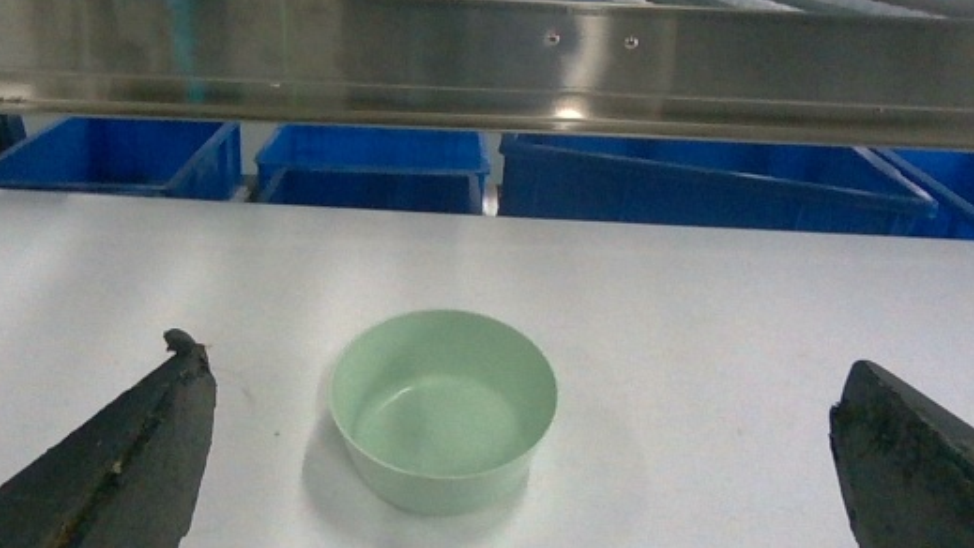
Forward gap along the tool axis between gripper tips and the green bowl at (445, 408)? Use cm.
24.4cm
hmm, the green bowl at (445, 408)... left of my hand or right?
left
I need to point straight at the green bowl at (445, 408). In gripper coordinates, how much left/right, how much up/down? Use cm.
left 2.3cm / down 25.2cm
